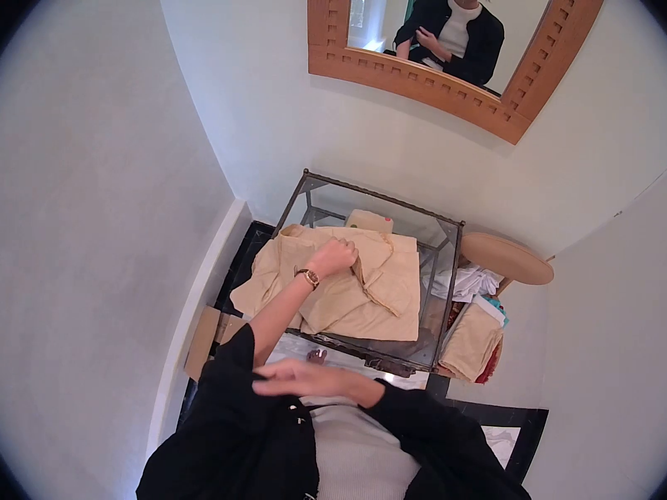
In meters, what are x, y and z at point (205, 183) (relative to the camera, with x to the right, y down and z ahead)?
(-0.574, -0.300, 1.022)

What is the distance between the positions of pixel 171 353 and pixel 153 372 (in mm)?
154

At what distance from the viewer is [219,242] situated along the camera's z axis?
49.55 inches

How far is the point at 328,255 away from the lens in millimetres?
517

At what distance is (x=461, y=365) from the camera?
764mm

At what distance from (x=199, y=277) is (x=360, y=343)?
2.887ft

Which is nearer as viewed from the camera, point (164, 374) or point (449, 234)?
point (449, 234)

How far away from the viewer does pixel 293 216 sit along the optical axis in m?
1.63

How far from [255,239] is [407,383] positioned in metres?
1.34

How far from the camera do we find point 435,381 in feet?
4.37

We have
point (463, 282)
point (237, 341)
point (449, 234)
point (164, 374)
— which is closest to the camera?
point (237, 341)

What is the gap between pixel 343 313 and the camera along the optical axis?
656 mm

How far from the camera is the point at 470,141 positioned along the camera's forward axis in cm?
57.8

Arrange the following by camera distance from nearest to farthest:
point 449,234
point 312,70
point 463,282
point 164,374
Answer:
point 312,70
point 449,234
point 463,282
point 164,374

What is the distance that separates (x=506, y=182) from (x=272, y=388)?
0.80m

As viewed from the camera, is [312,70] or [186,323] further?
[186,323]

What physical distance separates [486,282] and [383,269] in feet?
1.85

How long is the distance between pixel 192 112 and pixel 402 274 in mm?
941

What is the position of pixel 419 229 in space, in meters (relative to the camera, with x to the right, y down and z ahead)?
(0.357, -0.087, 1.024)

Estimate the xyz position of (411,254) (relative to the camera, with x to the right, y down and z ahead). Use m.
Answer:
(0.227, 0.012, 0.726)

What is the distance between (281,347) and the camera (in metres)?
1.39

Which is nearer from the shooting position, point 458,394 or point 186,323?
point 186,323

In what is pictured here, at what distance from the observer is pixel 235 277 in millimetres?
1523
